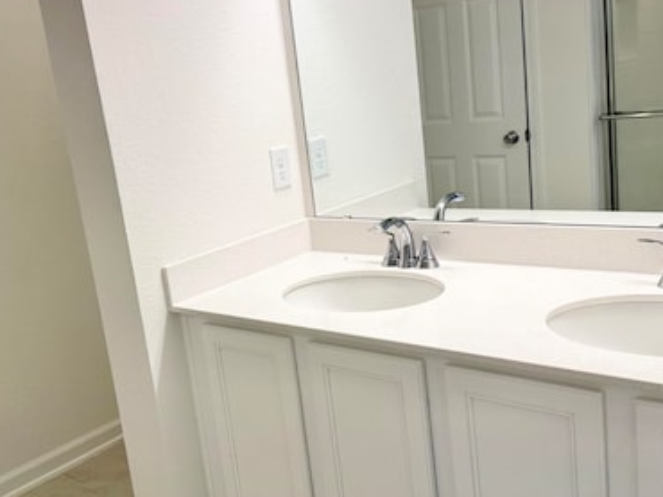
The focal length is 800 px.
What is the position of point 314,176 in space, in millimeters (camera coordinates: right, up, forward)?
(-49, 196, 2218)

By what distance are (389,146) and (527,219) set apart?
429 mm

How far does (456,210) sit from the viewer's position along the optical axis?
6.62 ft

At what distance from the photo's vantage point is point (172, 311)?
6.11 feet

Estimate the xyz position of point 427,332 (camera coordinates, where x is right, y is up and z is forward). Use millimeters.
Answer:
(174, -155, 1490)

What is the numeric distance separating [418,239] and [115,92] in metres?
0.82

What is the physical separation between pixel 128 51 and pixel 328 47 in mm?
610

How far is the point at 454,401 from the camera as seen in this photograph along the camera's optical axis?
1449mm

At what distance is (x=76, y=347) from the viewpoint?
292 centimetres

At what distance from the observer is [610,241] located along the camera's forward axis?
5.78 ft

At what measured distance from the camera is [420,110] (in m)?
2.04

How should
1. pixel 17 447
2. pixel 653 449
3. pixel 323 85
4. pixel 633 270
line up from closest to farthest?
pixel 653 449, pixel 633 270, pixel 323 85, pixel 17 447

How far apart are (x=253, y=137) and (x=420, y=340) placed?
2.77 ft

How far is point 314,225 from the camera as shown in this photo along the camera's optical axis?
7.33ft

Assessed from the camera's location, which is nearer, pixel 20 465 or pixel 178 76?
pixel 178 76

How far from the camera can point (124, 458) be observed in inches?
116

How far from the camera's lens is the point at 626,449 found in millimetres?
1271

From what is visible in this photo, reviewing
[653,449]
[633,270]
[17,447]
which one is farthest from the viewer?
[17,447]

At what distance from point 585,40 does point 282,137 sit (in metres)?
0.79

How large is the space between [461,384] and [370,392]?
0.21m

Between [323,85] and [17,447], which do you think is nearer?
[323,85]

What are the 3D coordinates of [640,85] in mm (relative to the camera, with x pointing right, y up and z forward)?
(630, 334, 1715)
